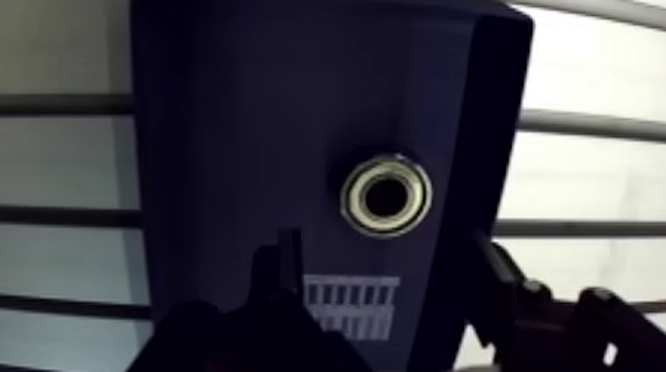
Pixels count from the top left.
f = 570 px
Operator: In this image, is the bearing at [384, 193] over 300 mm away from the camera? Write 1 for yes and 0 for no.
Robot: 0
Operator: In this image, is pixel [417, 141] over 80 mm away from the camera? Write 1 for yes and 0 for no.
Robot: 1
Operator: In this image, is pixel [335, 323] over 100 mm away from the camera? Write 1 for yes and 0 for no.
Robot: 1
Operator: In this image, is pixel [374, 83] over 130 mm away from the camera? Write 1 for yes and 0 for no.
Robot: 1
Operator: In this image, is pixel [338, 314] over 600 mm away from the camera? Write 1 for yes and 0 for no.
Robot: 0
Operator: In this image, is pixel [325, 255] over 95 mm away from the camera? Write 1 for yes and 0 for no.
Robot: 1
